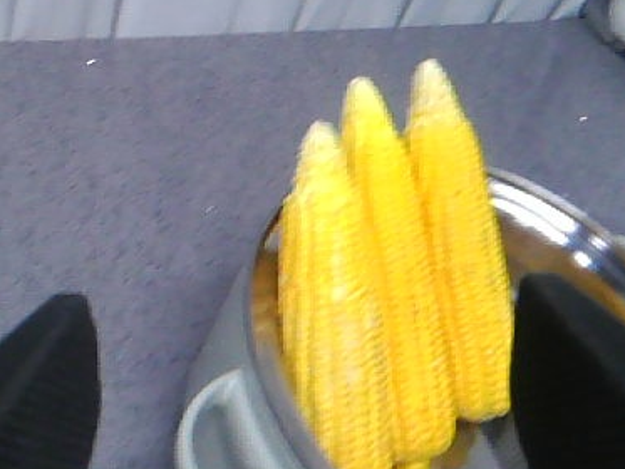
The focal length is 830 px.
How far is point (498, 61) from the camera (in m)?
0.865
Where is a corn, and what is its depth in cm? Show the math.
Pixel: (444, 148)
Opposite edges: (430, 60), (495, 414)
Apparent size = √((495 − 430)² + (414 − 60)²) = 360 px
Actual size ≈ 18.6 cm
Depth = focal length × actual size ÷ apparent size = 830 × 18.6 ÷ 360 = 42.9 cm
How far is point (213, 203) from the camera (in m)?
0.588
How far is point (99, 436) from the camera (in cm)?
43.6
